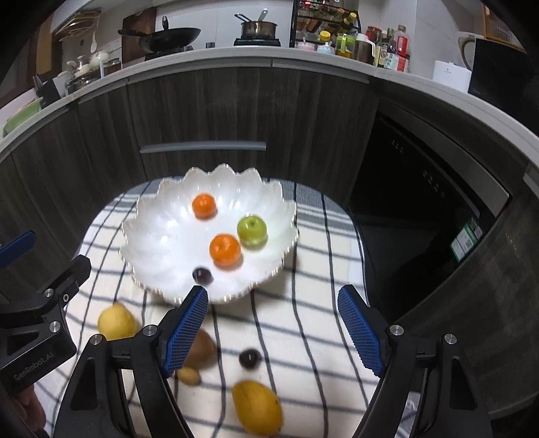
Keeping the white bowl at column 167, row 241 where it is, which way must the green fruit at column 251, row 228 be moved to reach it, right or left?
Left.

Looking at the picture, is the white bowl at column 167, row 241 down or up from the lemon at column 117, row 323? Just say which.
Up.

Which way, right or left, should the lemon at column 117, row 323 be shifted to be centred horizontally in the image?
Right.

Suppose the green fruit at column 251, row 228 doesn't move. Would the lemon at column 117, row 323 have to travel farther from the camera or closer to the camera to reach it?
Farther.

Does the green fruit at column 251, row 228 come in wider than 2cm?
Yes.

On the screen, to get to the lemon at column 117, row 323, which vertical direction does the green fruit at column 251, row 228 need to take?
Down.

